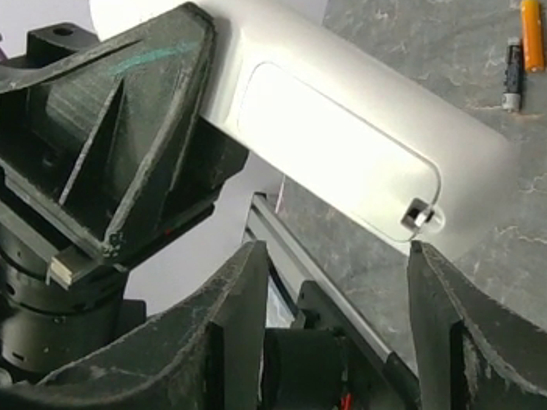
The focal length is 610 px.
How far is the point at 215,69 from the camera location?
0.176 metres

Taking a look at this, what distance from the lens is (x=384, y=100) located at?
154mm

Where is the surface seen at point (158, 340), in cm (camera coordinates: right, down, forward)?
(-1.6, 2.0, 9.2)

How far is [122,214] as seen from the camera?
0.192 metres

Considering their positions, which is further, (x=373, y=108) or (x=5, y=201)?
(x=5, y=201)

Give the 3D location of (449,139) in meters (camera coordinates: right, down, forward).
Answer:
(0.044, -0.017, 0.149)

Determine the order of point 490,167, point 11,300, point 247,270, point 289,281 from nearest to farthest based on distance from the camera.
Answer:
point 247,270 < point 490,167 < point 11,300 < point 289,281

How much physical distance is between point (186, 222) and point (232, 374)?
0.433ft

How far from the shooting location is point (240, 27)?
0.167 meters

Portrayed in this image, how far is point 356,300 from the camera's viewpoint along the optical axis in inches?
19.03

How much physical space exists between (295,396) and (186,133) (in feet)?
0.993

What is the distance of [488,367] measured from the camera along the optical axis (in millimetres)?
75

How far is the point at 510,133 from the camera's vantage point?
0.337 metres

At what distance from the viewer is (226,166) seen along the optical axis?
22.6 cm

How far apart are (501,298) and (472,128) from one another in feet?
0.672

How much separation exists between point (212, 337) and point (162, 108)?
0.103 metres

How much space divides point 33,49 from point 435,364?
213 millimetres

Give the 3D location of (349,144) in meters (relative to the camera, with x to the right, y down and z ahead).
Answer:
(0.020, -0.016, 0.160)

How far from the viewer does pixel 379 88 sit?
0.512 feet

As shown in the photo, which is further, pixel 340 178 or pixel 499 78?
pixel 499 78

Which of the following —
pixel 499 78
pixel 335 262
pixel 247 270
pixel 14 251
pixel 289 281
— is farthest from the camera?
pixel 289 281

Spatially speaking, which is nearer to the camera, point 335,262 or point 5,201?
point 5,201

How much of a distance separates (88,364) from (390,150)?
94 mm
